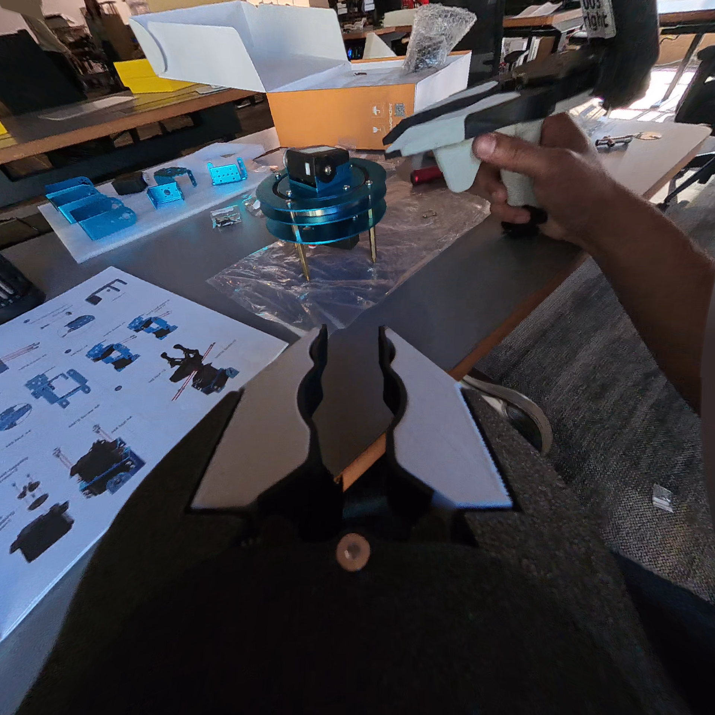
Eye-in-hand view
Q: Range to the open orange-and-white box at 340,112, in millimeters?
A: 515
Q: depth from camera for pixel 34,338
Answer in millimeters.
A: 286
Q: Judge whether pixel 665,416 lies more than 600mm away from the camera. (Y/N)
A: Y
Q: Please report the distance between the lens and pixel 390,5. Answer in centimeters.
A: 325.1
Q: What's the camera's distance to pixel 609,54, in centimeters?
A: 20.9
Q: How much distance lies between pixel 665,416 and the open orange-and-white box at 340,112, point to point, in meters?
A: 1.239
